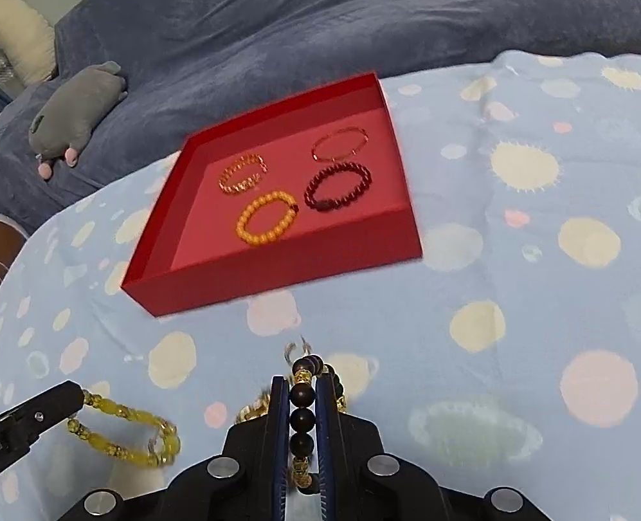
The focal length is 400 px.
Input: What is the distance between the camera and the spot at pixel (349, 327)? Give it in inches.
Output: Somewhere near 10.2 inches.
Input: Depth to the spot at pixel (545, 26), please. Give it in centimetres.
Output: Somewhere near 71.2 centimetres.
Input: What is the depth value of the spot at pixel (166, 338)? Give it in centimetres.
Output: It's 31.5 centimetres away.
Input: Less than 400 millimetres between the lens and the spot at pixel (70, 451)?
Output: Yes.
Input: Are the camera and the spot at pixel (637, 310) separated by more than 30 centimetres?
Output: No.
